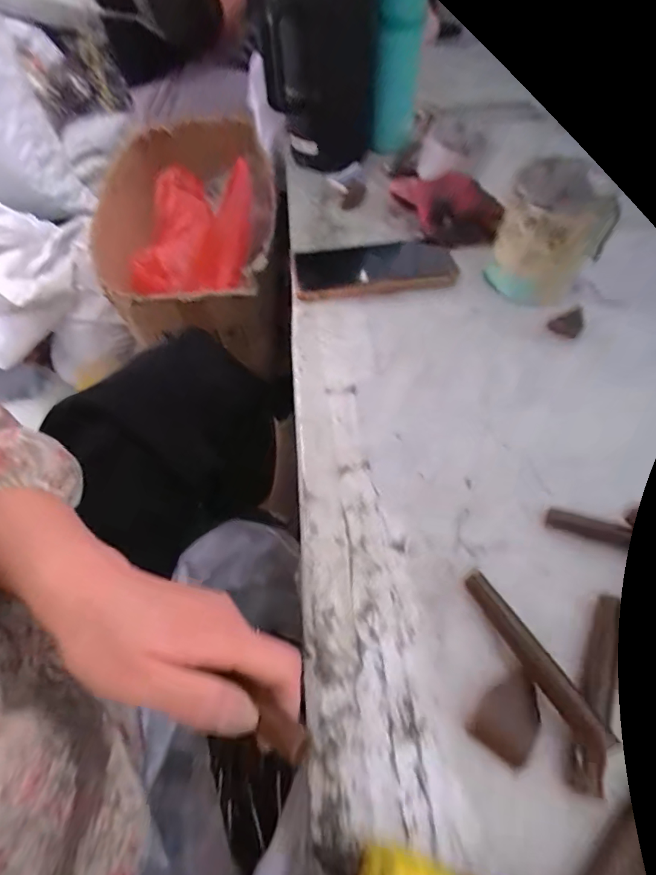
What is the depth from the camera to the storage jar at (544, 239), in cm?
39.0
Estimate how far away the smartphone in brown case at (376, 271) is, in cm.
44.2
